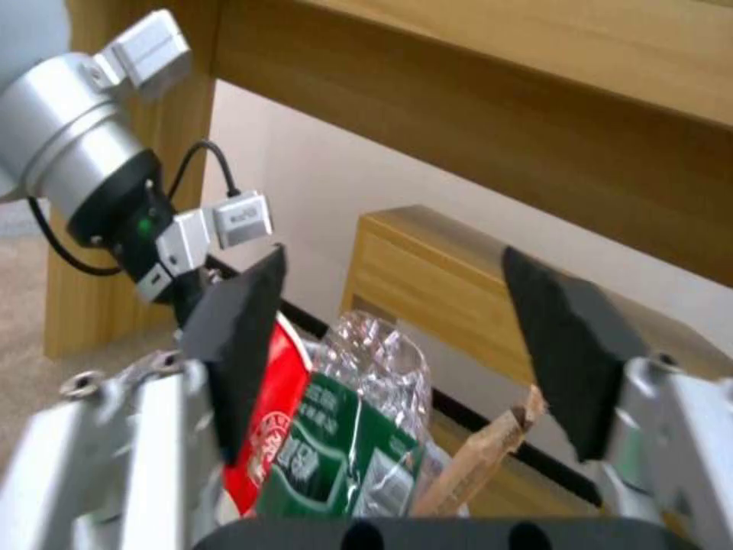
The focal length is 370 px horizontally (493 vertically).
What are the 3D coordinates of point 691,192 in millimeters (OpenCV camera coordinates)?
(544, -103, 622)

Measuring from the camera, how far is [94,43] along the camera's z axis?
65.0 cm

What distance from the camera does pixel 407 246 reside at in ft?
1.81

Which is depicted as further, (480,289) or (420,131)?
(420,131)

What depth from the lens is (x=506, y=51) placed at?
0.43 metres

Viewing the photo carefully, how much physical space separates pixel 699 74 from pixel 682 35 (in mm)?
34

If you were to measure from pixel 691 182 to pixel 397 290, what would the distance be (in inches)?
20.38

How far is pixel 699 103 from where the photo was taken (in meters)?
0.37

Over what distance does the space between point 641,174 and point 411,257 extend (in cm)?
43.7

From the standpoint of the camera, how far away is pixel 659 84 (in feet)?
1.25

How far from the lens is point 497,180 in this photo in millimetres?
735

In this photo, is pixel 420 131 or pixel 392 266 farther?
pixel 420 131

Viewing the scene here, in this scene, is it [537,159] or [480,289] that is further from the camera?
[537,159]

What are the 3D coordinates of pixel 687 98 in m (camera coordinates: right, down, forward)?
(0.323, -0.134, 0.374)

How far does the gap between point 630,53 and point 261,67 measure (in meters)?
0.73

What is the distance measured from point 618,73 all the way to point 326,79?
57.6 cm

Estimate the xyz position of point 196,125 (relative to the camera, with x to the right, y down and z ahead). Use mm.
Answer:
(-406, -264, 872)

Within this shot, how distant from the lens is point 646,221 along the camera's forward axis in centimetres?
65.8

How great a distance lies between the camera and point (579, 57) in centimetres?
40.5

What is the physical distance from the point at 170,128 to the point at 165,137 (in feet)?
0.06

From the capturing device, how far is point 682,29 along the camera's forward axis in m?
0.37
